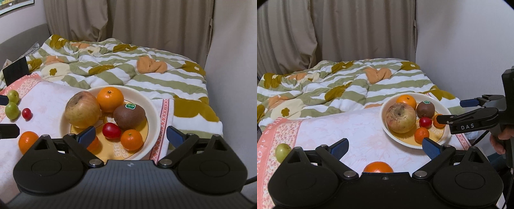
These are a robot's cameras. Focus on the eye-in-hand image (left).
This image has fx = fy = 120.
the small mandarin at <132, 139>/the cream bowl at <154, 112> farther from lens ... The cream bowl
the small mandarin at <132, 139> est. width ... 3.9 cm
the kiwi at <129, 115>–the cream bowl at <154, 112> distance ... 5.3 cm
camera-to-kiwi at <129, 115> distance ... 21.4 cm
